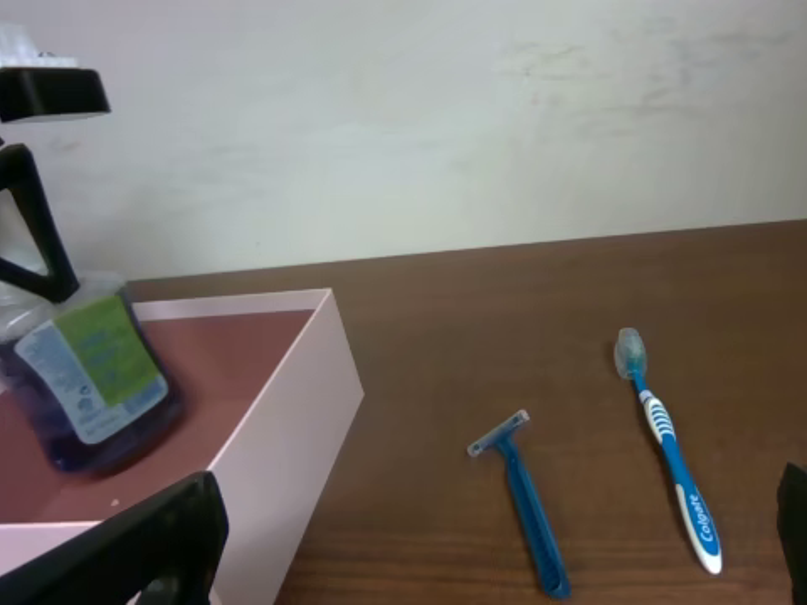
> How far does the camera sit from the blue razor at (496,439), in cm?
34.5
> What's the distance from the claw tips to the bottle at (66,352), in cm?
32.1
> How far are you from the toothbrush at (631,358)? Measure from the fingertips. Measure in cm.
30.7
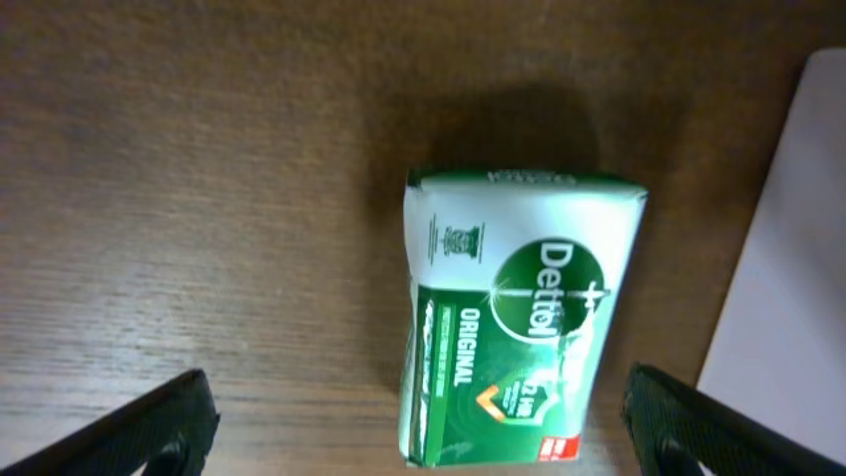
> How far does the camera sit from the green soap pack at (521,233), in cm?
9.7
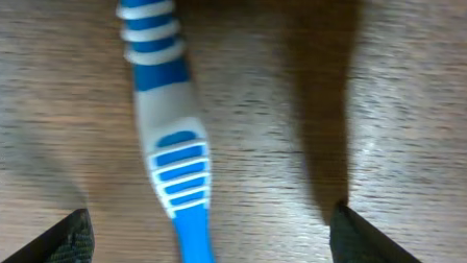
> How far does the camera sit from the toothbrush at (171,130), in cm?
6.2
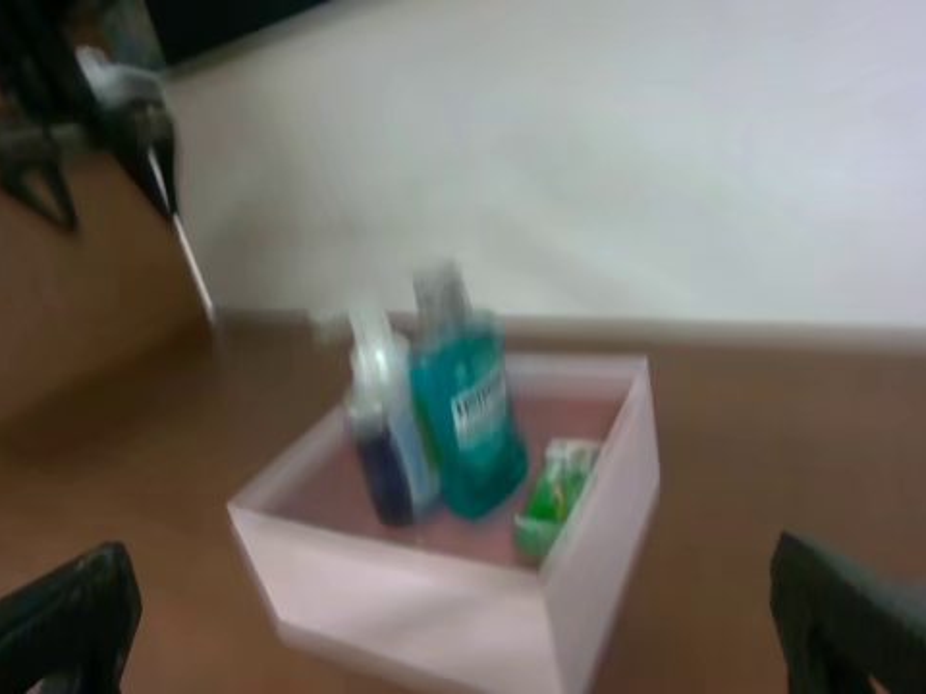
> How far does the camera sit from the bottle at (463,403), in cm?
40.1
